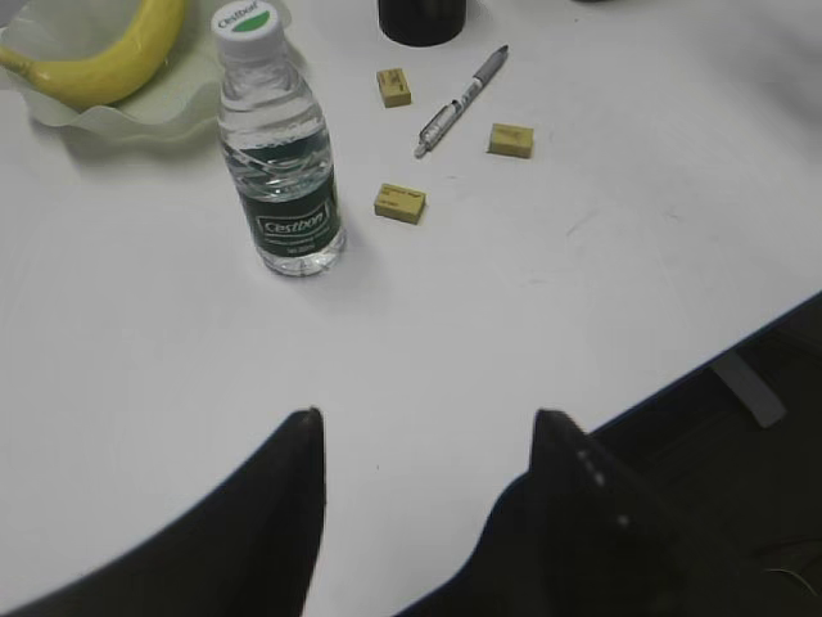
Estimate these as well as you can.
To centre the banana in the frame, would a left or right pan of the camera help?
left

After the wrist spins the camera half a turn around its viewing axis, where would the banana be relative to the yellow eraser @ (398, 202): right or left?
right

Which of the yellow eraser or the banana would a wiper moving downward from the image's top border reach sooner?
the banana

